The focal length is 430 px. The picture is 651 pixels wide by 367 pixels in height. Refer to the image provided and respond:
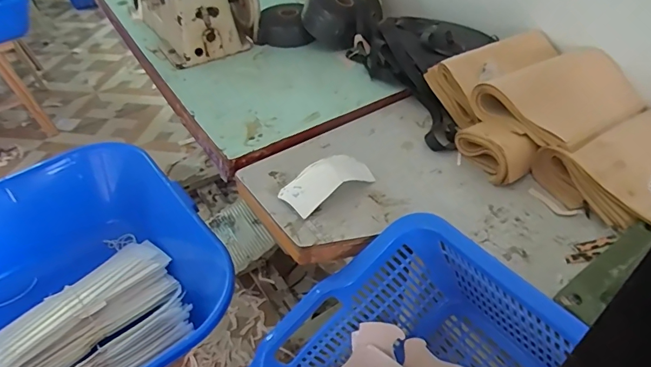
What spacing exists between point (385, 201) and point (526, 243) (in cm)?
17.7

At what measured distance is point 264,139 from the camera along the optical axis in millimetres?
666

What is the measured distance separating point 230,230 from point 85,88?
4.305 ft

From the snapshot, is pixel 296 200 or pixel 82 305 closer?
pixel 296 200

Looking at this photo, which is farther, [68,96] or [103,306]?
[68,96]

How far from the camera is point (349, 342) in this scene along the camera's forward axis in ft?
1.81

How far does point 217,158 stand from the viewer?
66.9 centimetres

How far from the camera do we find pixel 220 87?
2.482ft

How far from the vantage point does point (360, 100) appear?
2.376ft

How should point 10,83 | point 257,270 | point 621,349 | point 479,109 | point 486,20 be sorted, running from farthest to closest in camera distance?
1. point 10,83
2. point 257,270
3. point 486,20
4. point 479,109
5. point 621,349

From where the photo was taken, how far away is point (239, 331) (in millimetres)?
1222

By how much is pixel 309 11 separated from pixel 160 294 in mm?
599

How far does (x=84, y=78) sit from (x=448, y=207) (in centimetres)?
217.7

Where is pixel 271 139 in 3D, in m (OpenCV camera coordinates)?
(-0.083, -0.068, 0.667)

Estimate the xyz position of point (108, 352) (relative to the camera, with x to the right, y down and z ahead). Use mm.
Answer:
(-312, 242, 624)

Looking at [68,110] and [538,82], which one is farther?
[68,110]

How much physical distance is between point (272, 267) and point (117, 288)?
612 mm

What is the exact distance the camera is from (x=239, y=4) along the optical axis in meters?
0.91

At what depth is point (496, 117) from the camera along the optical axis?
2.055 feet

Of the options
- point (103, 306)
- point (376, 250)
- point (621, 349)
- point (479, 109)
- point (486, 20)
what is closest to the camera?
point (621, 349)

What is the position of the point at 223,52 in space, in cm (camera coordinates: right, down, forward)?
(-20.7, -26.4, 87.6)

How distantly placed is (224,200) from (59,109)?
107.0 cm

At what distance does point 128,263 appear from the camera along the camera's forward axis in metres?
0.78
